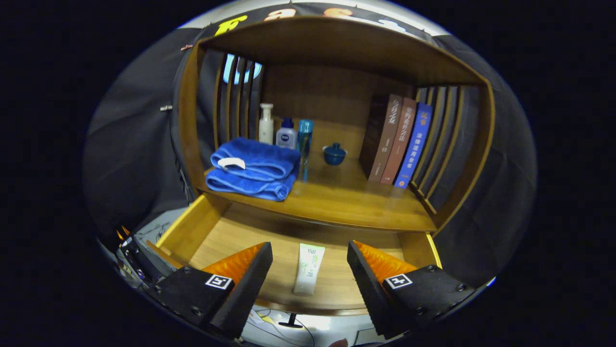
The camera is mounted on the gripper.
Prompt: What depth would a depth sensor at the camera report for the surface at (364, 154) (centimetres)? Just the number.
Response: 49.5

Prompt: What depth would a depth sensor at the camera report for the white plastic squeeze tube at (309, 268) (centimetres)? Just the number.
Response: 26.7

Prompt: What depth would a depth sensor at the camera report for the open bamboo drawer at (231, 236) (centimetres)? Just the number.
Response: 32.2

Prompt: What depth would a depth sensor at the camera report for the surface at (226, 205) (centimetres)? Just the number.
Response: 39.1

Prompt: What depth would a depth sensor at the camera report for the surface at (186, 233) (centimetres)? Just the number.
Response: 23.0

Prompt: What depth would a depth sensor at the camera report for the surface at (251, 213) (centimetres)? Just the number.
Response: 40.2

Prompt: When you look at this photo, can you tell me which of the two, the surface at (263, 218) or the surface at (336, 258), is positioned farther away from the camera that took it?
Response: surface at (263, 218)

Prompt: Estimate depth: the surface at (209, 87). Report lengths in centimetres. Just the number.
Response: 67.7

